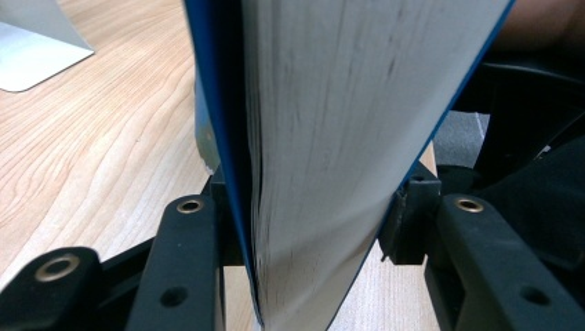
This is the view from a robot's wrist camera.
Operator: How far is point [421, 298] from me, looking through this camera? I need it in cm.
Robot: 17.1 cm
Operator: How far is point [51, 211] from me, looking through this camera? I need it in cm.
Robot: 17.8 cm
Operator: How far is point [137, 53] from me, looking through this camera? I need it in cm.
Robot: 31.5 cm
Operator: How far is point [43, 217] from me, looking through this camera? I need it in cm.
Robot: 17.5 cm
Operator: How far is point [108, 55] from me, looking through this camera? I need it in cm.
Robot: 30.3 cm
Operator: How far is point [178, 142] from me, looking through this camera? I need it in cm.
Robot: 23.2 cm
